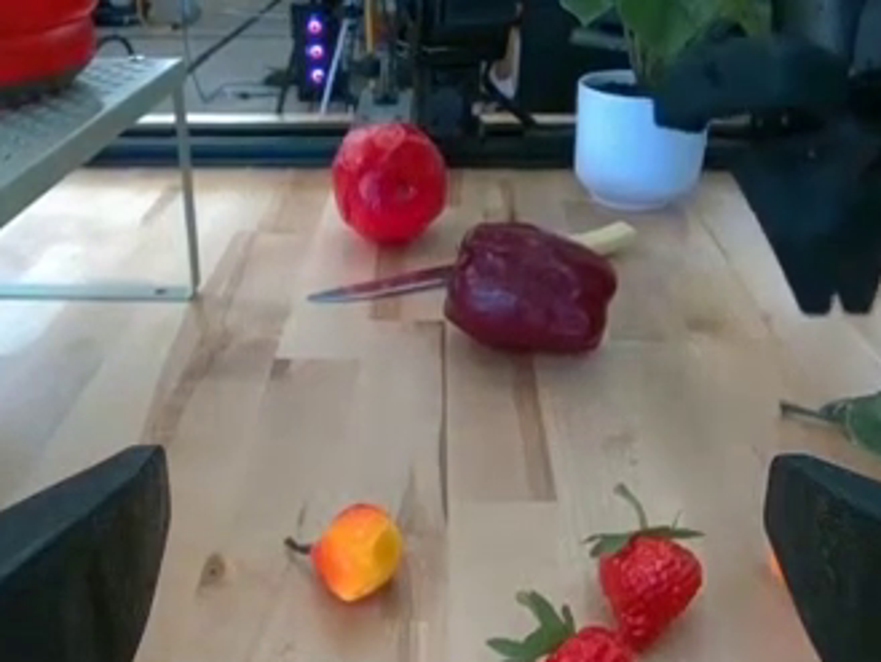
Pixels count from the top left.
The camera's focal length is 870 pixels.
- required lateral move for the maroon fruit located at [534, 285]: right
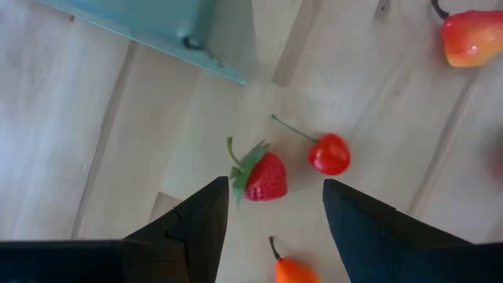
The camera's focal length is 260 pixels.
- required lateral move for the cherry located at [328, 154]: right
